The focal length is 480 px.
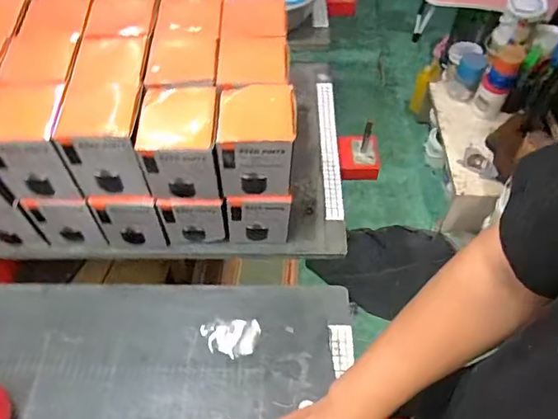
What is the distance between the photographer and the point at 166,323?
2.225 feet

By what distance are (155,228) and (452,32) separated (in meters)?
1.856

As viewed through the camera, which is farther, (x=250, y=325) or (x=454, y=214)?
(x=454, y=214)

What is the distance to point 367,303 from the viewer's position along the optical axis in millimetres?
1554

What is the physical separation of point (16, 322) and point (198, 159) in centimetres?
36.5

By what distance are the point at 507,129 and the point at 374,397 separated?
1.354m

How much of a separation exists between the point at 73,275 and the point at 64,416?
0.373 meters

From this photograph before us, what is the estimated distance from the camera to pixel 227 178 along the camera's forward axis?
610mm

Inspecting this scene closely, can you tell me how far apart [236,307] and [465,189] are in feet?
3.581

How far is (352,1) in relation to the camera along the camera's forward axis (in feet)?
3.672

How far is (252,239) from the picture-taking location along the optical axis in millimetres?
739

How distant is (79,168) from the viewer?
595 millimetres

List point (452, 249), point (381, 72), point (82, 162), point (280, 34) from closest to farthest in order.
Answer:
point (82, 162), point (280, 34), point (452, 249), point (381, 72)

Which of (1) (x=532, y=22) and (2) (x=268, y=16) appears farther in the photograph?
(1) (x=532, y=22)

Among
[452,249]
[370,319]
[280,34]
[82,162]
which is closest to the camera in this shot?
[82,162]

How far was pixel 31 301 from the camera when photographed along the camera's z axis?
0.685m

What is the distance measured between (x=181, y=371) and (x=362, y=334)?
95.5 cm

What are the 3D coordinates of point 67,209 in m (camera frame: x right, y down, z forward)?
(-0.293, -0.001, 0.661)

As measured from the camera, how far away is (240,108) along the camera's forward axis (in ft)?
1.864

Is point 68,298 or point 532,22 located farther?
point 532,22

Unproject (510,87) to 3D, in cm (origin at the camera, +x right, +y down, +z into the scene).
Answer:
(76.5, -40.2, 157.6)

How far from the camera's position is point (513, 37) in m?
1.579

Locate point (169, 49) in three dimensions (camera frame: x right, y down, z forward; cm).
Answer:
(-14.7, -21.4, 64.1)
